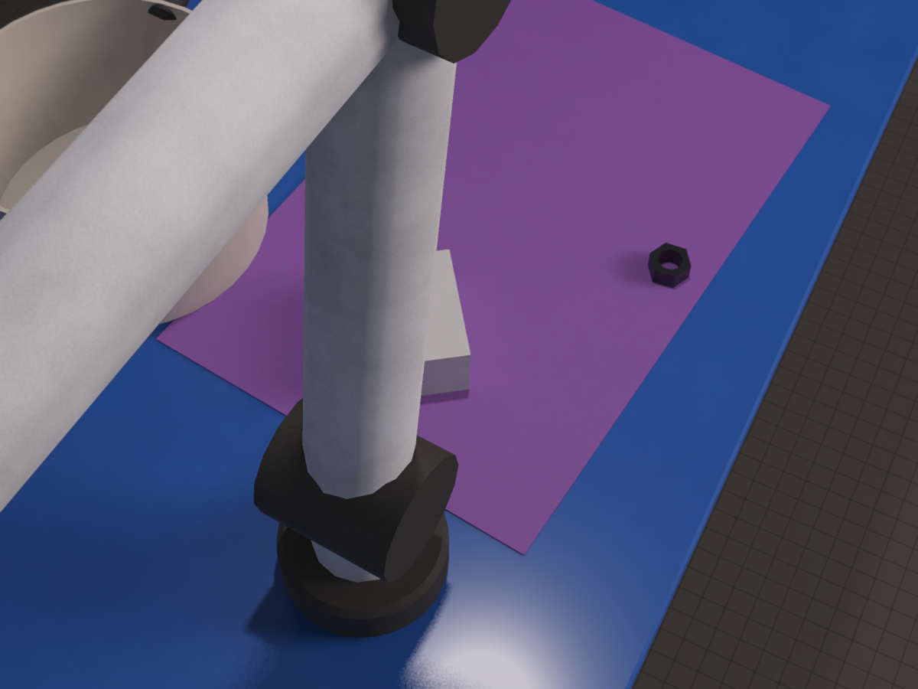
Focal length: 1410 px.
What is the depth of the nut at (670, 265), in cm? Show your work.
Real size ≈ 2.9 cm
Edges: (649, 259), (689, 271)
Size in the image = √((689 − 649)² + (271 − 259)²) = 42 px
Distance from the camera = focal length × real size ÷ size in the image = 1410 × 2.9 ÷ 42 = 97.4 cm
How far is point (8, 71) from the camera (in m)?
0.962
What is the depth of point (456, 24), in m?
0.500
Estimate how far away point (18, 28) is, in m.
0.948
